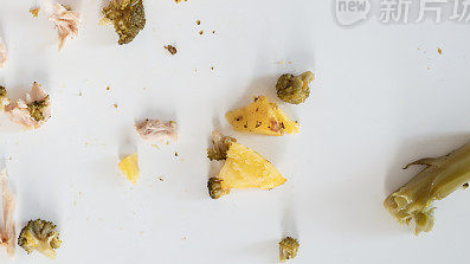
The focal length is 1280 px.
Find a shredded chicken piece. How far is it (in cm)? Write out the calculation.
Position in the image: (7, 212)
Edges: (4, 168), (11, 256)
Span in the image = sqrt((11 - 4)^2 + (256 - 168)^2) = 88 px
True span ≈ 4.8 cm
Distance = focal length * true span / span in the image = 1280 * 4.8 / 88 = 69.8 cm
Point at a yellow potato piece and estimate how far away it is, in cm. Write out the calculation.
Position in the image: (262, 118)
Edges: (226, 114), (297, 123)
Span in the image = sqrt((297 - 226)^2 + (123 - 114)^2) = 72 px
True span ≈ 3.9 cm
Distance = focal length * true span / span in the image = 1280 * 3.9 / 72 = 69.3 cm
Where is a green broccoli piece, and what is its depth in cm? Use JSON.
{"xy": [124, 12], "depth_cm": 69.5}
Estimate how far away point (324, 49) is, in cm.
70.1
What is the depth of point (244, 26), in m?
0.70
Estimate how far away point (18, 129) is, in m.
0.70
